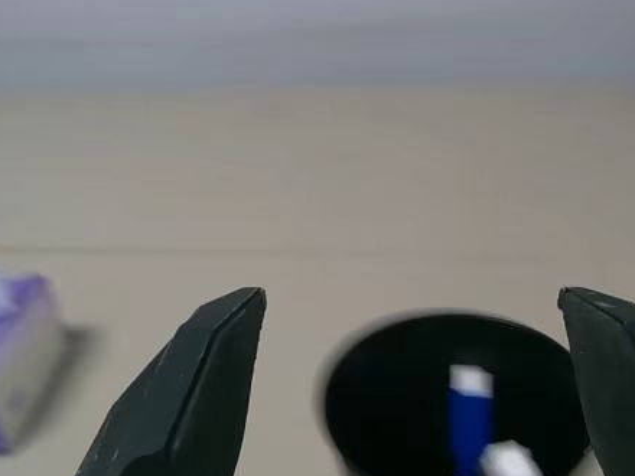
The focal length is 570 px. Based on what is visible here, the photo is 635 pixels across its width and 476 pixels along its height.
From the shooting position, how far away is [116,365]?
0.380 metres

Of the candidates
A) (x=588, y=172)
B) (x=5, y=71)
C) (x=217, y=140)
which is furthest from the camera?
(x=5, y=71)

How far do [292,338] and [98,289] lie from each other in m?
0.179

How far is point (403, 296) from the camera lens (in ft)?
1.395

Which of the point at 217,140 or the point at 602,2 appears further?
the point at 602,2

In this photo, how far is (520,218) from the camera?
52.6 cm

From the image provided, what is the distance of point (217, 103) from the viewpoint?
98.9 centimetres

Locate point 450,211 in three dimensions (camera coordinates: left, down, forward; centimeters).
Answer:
(-13.0, -2.6, 54.9)

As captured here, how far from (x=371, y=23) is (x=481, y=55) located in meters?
0.251

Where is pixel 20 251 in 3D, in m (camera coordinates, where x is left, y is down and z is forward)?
(0.272, 0.013, 0.539)

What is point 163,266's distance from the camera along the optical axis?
495mm

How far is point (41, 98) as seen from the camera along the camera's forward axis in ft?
3.618

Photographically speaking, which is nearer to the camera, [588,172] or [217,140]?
[588,172]

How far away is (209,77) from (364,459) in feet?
4.221

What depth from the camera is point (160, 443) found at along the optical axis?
0.252 feet

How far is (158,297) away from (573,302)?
0.381m

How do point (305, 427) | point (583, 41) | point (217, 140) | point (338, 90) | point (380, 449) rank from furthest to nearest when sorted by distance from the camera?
1. point (583, 41)
2. point (338, 90)
3. point (217, 140)
4. point (305, 427)
5. point (380, 449)

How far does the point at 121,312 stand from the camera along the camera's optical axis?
0.435 m

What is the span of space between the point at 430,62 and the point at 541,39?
0.241 meters

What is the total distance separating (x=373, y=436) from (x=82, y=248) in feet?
1.333

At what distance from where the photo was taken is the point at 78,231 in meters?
0.568

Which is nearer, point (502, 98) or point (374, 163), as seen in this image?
point (374, 163)

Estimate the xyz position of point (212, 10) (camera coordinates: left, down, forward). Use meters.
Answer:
(0.232, -0.507, 1.307)
